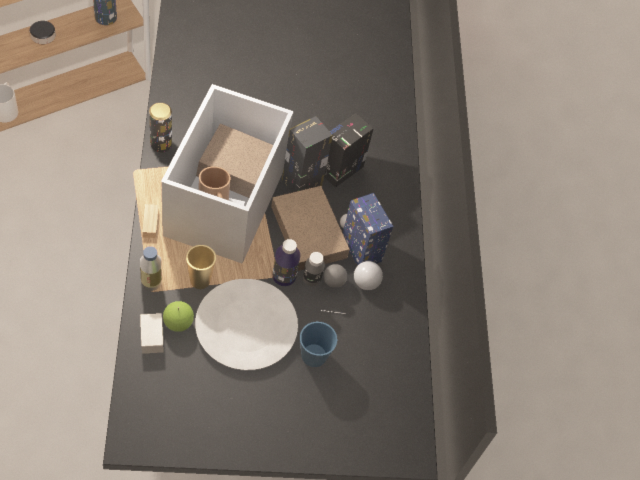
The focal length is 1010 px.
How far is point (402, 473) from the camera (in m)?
2.129
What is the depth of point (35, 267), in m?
3.342
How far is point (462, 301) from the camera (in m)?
2.133
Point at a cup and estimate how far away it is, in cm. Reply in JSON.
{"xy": [317, 343], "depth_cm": 225.9}
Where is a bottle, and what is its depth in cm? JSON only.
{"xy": [151, 269], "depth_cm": 221.3}
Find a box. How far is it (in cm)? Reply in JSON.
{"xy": [367, 229], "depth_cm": 226.2}
